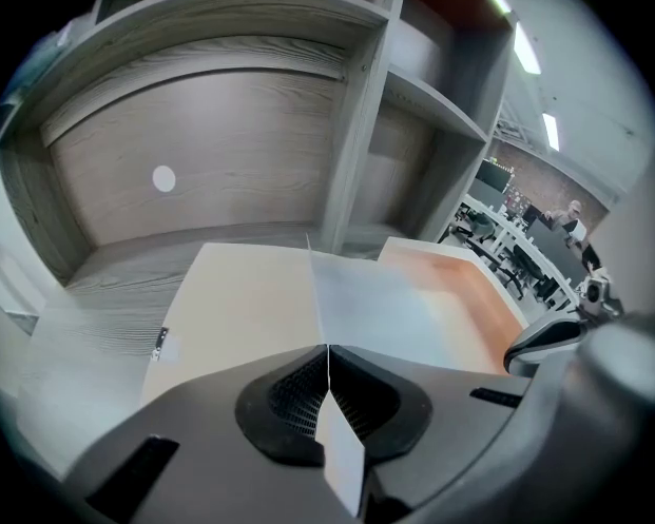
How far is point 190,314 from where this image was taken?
0.142 meters

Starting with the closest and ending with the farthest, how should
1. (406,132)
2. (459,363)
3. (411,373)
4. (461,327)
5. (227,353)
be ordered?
(411,373) < (227,353) < (459,363) < (461,327) < (406,132)

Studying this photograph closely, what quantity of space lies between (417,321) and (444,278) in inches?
5.47

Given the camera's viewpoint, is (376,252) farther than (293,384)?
Yes

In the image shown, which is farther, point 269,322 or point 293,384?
point 269,322

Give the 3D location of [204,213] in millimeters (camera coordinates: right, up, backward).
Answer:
(-245, 98, -265)

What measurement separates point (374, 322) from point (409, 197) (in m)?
0.347

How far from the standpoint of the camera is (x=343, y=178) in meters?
0.205

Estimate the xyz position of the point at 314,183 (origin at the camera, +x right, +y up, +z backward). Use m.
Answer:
(-0.025, 0.156, -0.301)

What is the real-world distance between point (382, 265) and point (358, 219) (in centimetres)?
16.3

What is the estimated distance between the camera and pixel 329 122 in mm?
225

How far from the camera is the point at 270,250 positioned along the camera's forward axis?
0.238m

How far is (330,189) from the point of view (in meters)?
0.251

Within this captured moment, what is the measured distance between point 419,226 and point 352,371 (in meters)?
0.399

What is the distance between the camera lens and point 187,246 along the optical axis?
0.235 metres

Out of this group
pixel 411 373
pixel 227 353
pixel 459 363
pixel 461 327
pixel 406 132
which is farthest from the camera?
pixel 406 132

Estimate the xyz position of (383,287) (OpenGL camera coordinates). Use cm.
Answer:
(8.8, -4.0, -24.2)

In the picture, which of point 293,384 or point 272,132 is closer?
point 293,384

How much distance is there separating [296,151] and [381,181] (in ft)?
0.652

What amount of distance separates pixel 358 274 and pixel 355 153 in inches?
6.73

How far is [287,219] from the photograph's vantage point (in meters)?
0.336

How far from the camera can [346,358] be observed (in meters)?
0.086

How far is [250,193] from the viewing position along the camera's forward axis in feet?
0.904
